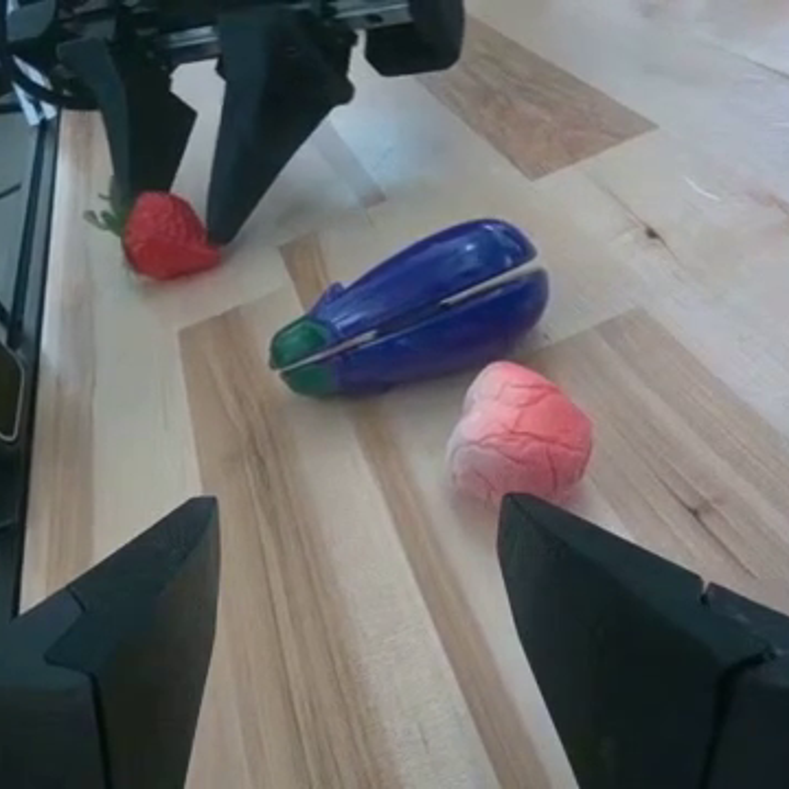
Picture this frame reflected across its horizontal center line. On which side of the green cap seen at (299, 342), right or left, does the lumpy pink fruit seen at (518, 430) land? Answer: right
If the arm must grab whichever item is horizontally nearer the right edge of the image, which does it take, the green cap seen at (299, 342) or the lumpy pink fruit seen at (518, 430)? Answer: the lumpy pink fruit
